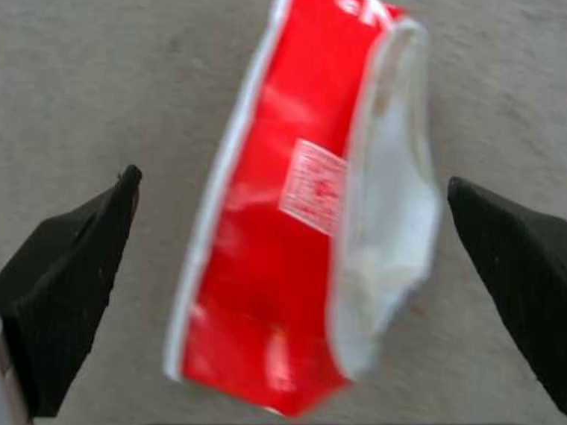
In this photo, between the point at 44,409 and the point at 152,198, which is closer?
the point at 44,409

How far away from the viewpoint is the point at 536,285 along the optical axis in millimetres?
88

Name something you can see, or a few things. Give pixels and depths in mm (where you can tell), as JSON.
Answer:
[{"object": "crushed red-and-white paper cup", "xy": [289, 238]}, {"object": "beige carpet", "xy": [21, 37], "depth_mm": 169}]

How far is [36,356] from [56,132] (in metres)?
0.117

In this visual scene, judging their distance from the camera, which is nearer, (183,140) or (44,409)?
(44,409)

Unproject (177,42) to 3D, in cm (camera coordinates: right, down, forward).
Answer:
(-5.1, -6.1, 17.1)

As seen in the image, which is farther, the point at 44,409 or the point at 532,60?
the point at 532,60

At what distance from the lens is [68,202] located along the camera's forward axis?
0.158 metres

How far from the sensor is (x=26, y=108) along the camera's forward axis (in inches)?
6.44

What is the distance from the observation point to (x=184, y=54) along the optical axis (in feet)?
0.560

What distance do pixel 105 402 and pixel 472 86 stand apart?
7.66 inches

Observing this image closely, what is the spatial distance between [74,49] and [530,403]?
236mm

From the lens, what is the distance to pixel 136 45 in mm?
170

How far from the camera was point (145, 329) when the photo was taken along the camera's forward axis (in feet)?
0.498

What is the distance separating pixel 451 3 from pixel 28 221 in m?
0.214

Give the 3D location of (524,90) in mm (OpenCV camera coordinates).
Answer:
(115, -44, 177)

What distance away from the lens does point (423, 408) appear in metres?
0.154

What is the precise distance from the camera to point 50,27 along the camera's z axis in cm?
17.0
